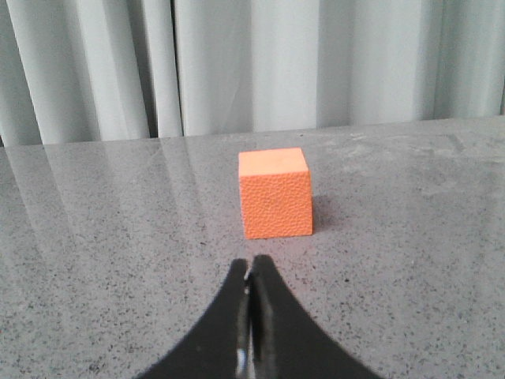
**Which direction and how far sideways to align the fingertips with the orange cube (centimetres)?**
right by 1.5cm

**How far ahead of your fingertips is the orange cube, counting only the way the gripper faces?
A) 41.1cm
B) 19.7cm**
B)

